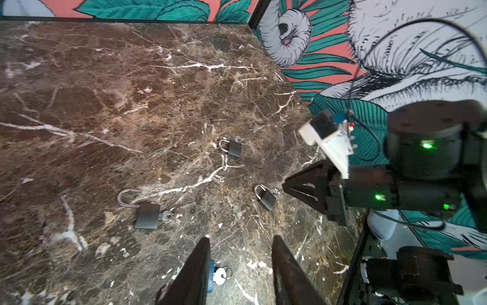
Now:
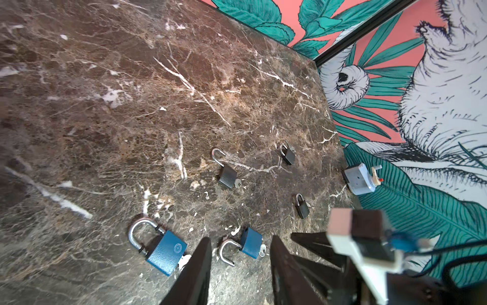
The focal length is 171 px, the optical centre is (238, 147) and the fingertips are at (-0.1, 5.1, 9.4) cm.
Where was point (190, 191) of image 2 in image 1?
[97, 259]
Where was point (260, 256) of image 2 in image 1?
[218, 285]
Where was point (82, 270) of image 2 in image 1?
out of view
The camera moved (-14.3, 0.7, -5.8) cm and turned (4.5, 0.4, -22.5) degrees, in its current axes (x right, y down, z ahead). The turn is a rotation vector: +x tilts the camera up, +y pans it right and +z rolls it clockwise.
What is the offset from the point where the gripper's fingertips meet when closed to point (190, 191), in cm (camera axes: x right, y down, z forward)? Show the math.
In image 1: (97, 259)
Lens distortion: small
Corrected for the turn = (97, 259) rotated by (-4.5, -0.4, 22.5) degrees = (52, 212)
Parallax in x = 52 - 190 = -138 px
Pixels from centre = 52 - 238 = -186 px
Depth = (focal length * move right - pixels from centre * move ahead) / parallax = (171 * (-14.3) - (-186) * (-5.8)) / (-138) = (-2445.3 - 1078.8) / (-138) = -3524.1 / (-138) = 25.5 cm
Right of the camera: about -7.2 cm
Down from the camera: about 6.1 cm
From the fingertips = (right, down, depth) - fingertips = (-7.2, 6.1, 25.5) - (-0.1, 5.1, 9.4) = (-7.1, 1.0, 16.1) cm
Would closing now pinch that exact spot? no
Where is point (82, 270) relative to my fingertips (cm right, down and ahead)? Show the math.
In image 1: out of view, so can't triangulate
Depth: about 17.3 cm
Right of the camera: about -15.8 cm
Down from the camera: about 11.7 cm
From the fingertips = (right, down, depth) - fingertips = (-15.8, 11.7, 17.3) - (-0.1, 5.1, 9.4) = (-15.7, 6.6, 7.9) cm
Would closing now pinch that exact spot? no
